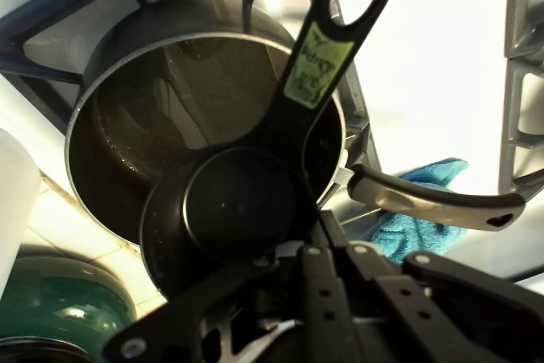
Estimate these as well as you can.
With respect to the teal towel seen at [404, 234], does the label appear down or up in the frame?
Up
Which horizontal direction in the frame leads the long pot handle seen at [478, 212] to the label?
Left
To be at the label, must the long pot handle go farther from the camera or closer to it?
Closer
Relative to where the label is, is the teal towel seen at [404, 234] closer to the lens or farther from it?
Farther
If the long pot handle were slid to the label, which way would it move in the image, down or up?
Up
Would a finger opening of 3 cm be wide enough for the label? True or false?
True
